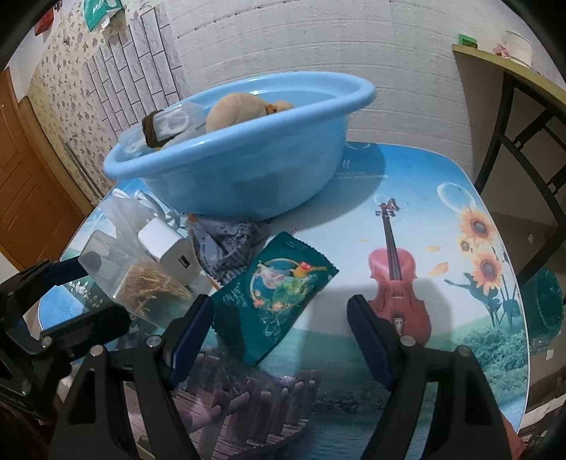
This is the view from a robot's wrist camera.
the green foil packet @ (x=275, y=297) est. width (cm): 4.5
